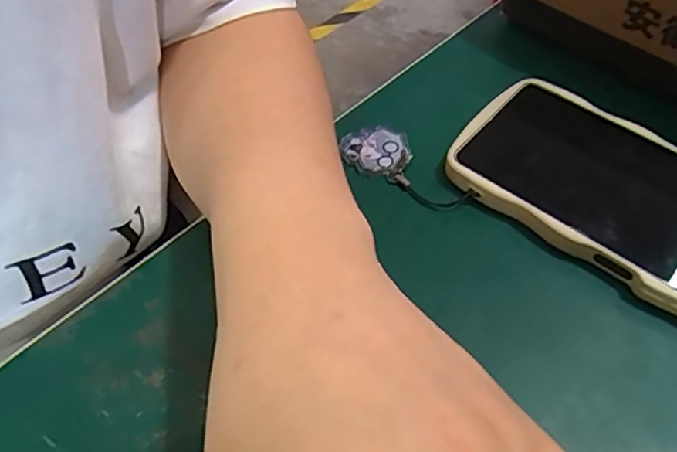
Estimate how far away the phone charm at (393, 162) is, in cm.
28.2
